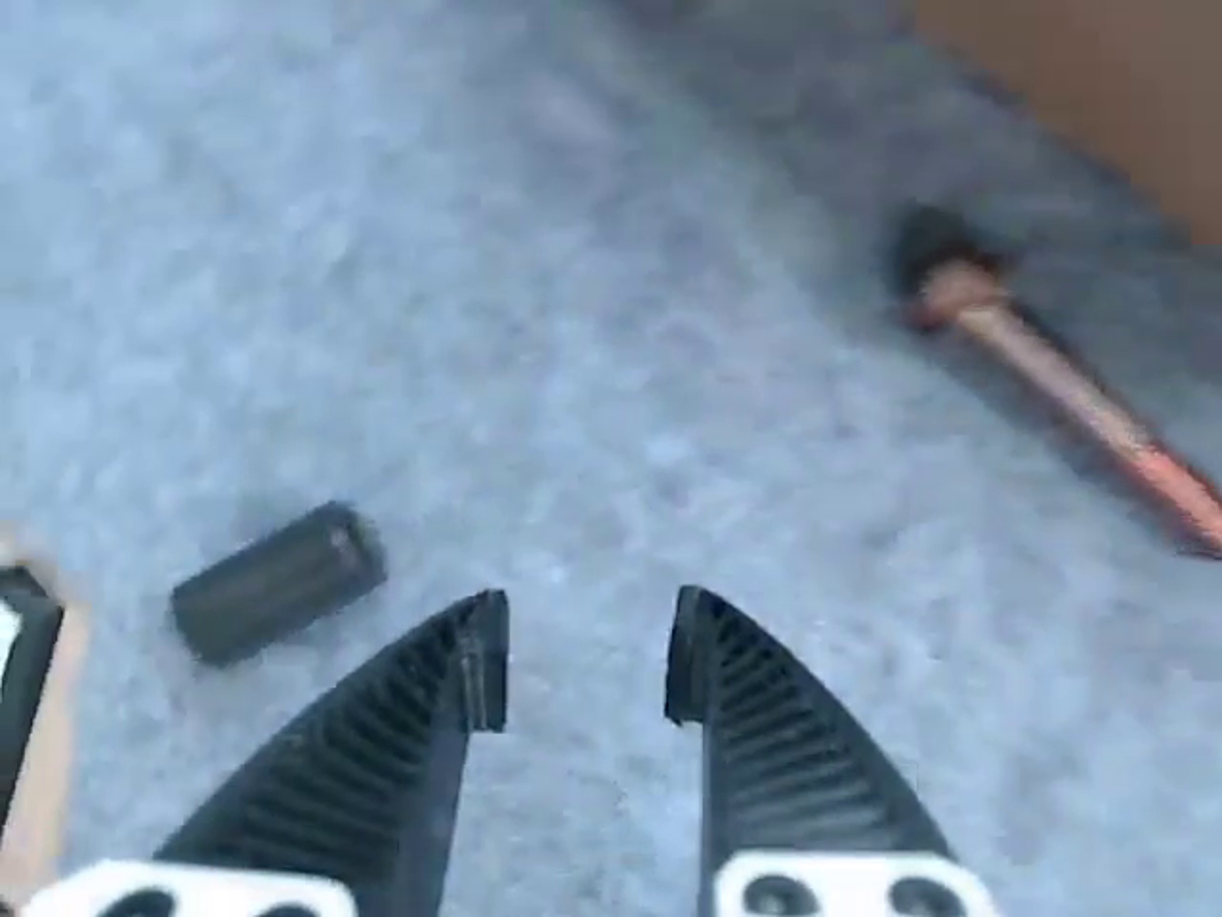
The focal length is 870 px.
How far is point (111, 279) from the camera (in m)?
0.162
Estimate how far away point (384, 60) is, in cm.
16.0
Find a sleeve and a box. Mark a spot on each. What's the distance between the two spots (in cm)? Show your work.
Sleeve: at (277, 579), depth ≈ 14.9 cm
Box: at (1089, 77), depth ≈ 13.6 cm
Offset across the image ≈ 15.4 cm
Depth offset = 14.9 − 13.6 = 1.3 cm
Distance = √(offset across the image² + depth offset²) = √(15.4² + 1.3²) = 15.5 cm
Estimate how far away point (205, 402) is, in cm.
16.2
